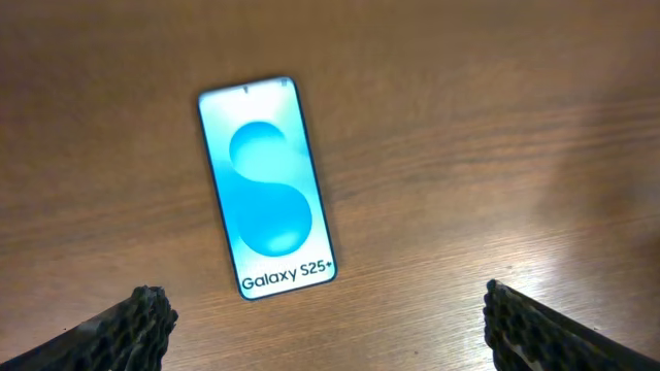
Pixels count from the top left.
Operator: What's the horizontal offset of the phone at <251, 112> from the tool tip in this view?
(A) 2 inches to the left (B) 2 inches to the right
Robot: (A)
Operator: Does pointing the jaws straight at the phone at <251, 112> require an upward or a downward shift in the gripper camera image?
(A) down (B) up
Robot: (B)
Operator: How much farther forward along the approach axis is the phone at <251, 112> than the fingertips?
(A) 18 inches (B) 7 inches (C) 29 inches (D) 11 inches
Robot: (B)
